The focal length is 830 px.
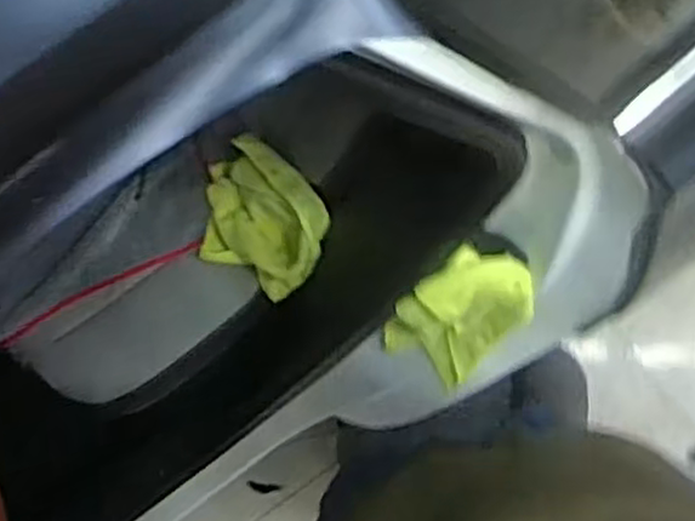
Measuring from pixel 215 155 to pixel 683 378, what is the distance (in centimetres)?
126.5

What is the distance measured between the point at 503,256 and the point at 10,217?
638 mm

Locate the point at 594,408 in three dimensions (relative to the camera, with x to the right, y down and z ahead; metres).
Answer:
(0.570, 0.343, 1.929)

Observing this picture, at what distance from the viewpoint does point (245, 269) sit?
1.20 meters

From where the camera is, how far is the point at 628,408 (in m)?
1.93

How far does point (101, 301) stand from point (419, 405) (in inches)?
20.08

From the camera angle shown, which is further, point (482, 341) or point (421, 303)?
point (482, 341)

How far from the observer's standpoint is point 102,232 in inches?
47.12

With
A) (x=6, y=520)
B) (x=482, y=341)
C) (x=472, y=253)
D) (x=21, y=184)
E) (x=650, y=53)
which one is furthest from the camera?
(x=6, y=520)

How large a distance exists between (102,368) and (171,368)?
102 millimetres

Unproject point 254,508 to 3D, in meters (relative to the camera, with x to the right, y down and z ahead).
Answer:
(-0.226, 0.600, 1.999)

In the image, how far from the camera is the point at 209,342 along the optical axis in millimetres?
1229

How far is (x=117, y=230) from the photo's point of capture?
3.928 feet

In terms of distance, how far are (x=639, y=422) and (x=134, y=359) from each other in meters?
1.26

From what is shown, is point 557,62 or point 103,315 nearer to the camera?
point 557,62

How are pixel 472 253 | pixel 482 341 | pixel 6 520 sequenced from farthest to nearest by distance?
1. pixel 6 520
2. pixel 482 341
3. pixel 472 253

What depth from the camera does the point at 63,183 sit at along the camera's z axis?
1.123 ft

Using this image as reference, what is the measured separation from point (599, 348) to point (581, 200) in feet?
3.98

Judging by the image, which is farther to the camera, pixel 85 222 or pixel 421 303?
pixel 85 222

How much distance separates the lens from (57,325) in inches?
47.09

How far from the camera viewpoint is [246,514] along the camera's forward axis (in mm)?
1997

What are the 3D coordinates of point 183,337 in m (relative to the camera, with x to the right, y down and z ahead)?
(-0.240, 0.113, 1.209)

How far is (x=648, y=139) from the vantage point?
2.203 ft
